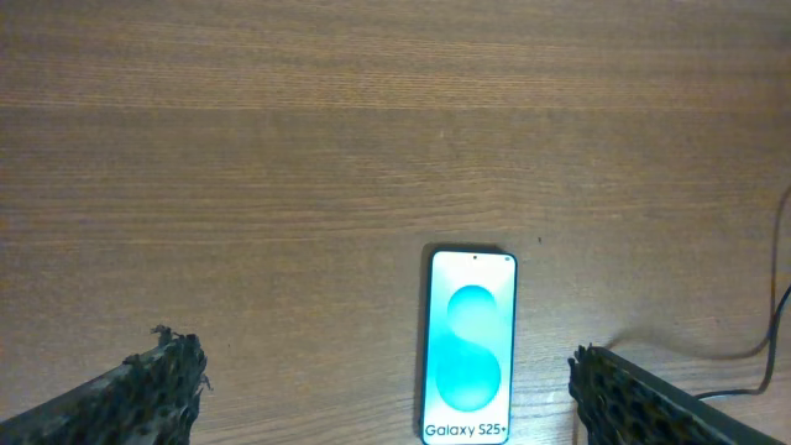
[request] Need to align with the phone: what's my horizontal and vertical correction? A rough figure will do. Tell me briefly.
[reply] 6 centimeters right and 18 centimeters down in the tool frame.
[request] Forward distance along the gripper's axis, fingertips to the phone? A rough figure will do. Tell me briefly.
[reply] Roughly 17 centimeters.
